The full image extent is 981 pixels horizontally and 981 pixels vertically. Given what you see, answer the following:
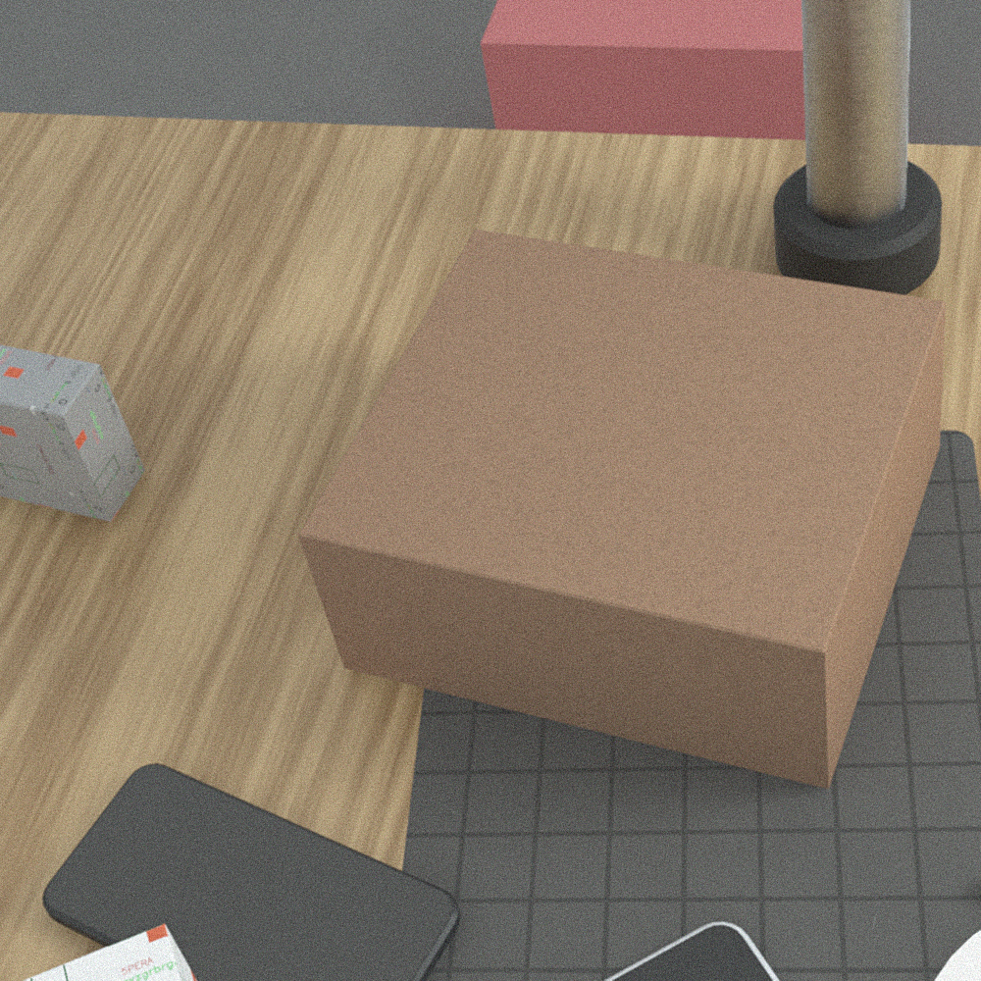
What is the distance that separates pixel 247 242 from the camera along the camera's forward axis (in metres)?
0.922

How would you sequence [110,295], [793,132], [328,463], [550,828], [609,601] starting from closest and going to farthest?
[609,601] < [550,828] < [328,463] < [110,295] < [793,132]

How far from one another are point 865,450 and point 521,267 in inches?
6.61

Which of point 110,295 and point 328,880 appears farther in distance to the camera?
point 110,295

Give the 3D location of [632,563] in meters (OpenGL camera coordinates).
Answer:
(0.049, -0.025, -0.646)

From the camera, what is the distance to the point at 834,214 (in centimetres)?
81.0

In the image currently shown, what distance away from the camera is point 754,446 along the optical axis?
2.209ft

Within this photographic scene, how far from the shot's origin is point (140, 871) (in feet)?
2.238

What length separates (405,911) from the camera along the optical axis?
0.655 meters

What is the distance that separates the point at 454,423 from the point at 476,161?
0.272 metres

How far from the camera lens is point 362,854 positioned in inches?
26.53

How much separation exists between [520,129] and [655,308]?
1352 millimetres

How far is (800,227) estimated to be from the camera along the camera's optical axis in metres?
0.818

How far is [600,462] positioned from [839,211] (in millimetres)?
201

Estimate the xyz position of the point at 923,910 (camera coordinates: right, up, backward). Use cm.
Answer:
(14.6, -14.2, -63.6)

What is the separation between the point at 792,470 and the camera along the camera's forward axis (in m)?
0.664

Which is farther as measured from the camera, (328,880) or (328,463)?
(328,463)
